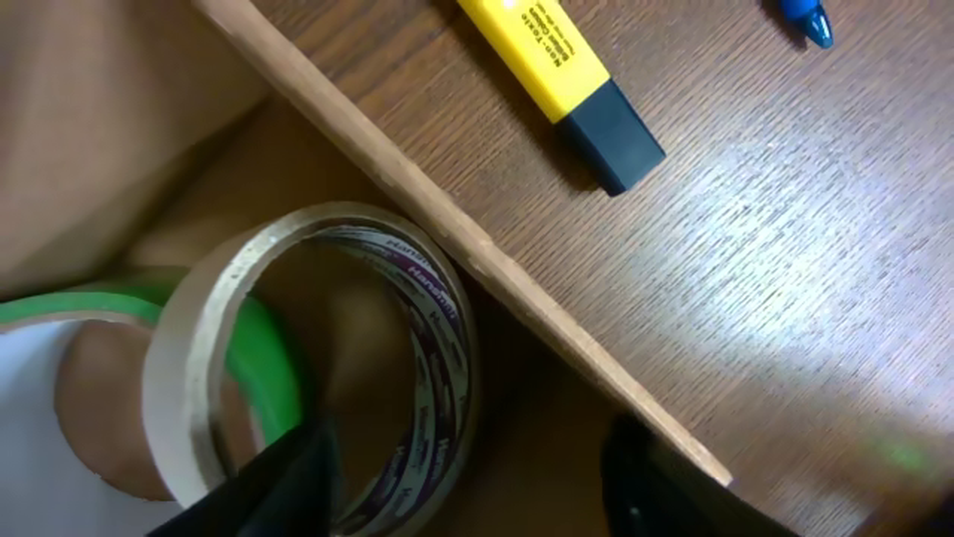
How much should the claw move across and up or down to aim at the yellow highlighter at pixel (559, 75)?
2.7 cm right and 6.0 cm up
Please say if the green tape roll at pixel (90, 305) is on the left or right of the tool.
left
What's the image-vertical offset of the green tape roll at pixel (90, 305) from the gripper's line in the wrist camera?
1.1 cm up
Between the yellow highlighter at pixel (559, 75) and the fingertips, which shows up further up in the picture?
the yellow highlighter at pixel (559, 75)
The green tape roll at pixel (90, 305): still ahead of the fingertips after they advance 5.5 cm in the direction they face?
nope
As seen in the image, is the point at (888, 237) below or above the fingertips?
above
